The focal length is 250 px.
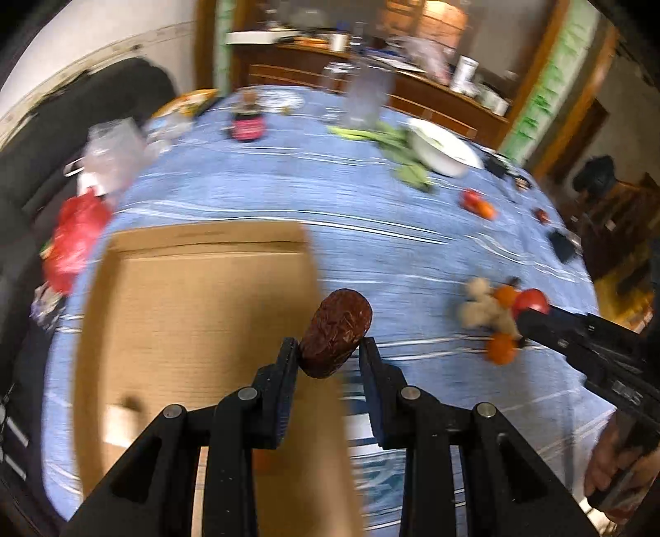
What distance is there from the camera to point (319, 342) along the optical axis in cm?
10.8

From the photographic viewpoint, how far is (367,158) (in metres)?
0.367

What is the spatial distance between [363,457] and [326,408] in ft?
0.174

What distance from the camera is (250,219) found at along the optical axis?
25.9 centimetres

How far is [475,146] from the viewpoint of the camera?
0.528 m

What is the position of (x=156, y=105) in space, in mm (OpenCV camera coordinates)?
(-743, -744, 706)

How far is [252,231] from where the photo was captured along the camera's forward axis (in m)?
0.217

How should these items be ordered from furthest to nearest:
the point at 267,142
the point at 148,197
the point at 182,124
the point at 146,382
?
the point at 182,124 → the point at 267,142 → the point at 148,197 → the point at 146,382

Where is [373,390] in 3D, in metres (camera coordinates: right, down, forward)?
(0.016, 0.040, 0.084)

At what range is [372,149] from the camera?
0.387 m

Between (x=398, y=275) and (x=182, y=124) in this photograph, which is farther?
(x=182, y=124)

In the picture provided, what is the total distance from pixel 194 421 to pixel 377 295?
7.45 inches

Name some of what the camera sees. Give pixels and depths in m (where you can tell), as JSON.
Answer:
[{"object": "wrinkled dark red date", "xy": [336, 333], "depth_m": 0.108}, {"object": "flat cardboard box", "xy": [198, 314], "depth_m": 0.193}, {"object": "red bag", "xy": [74, 240]}]

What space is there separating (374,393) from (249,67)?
127.0cm

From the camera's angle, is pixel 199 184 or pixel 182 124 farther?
pixel 182 124

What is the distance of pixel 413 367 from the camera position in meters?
0.209

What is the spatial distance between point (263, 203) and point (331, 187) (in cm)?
8.8

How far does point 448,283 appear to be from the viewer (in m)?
0.267
